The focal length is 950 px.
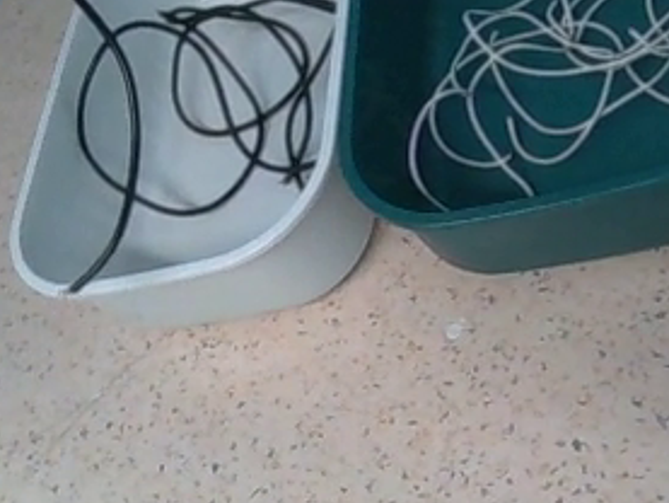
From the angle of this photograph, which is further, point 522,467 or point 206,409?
point 206,409

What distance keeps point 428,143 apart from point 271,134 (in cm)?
9.6

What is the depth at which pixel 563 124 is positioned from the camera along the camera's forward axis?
0.40 meters

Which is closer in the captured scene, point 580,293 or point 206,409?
point 580,293

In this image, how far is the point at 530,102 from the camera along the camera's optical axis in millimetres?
416

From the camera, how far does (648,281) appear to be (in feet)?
1.15

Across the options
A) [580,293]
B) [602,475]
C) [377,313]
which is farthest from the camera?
[377,313]

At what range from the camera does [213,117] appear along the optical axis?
0.51 m

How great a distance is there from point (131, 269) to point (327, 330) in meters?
0.12

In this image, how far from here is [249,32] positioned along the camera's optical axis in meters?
0.54

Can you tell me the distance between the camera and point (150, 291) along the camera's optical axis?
39.3 cm

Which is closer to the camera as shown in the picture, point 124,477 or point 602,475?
point 602,475

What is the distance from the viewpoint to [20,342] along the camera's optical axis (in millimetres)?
499

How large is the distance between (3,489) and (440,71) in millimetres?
283

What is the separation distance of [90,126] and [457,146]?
19.0 cm

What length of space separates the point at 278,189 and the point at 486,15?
0.424ft

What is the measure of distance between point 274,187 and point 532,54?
13.8cm

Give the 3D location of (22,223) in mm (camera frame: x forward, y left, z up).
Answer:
(438, 138, 12)

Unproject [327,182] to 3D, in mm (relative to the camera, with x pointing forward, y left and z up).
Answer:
(370, 2, 26)

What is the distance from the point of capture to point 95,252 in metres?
0.47

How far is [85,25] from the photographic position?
19.83 inches

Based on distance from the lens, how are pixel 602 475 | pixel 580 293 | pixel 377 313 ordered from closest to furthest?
pixel 602 475, pixel 580 293, pixel 377 313

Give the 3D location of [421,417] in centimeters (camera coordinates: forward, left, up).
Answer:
(36.9, -3.5, -6.5)
